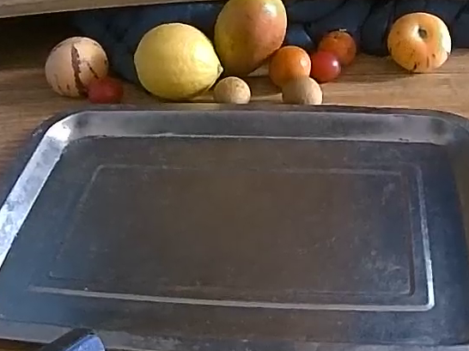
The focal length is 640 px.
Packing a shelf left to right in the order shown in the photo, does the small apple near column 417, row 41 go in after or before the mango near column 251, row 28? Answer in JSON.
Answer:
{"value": "after"}
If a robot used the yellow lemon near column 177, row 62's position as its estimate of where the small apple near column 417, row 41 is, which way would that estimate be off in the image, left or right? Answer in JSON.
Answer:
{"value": "left"}
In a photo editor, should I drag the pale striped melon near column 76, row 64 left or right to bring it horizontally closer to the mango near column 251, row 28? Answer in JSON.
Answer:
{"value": "right"}
